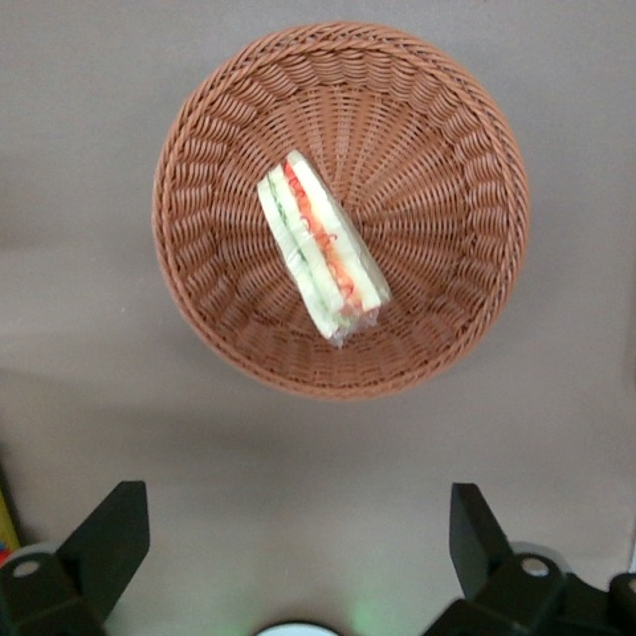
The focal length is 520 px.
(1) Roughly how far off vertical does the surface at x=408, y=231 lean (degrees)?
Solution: Roughly 87°.
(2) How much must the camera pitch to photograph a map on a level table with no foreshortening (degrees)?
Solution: Roughly 21°.
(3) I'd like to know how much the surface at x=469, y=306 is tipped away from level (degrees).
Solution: Roughly 60°.
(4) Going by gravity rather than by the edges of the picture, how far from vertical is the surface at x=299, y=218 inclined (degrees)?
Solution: Roughly 42°.
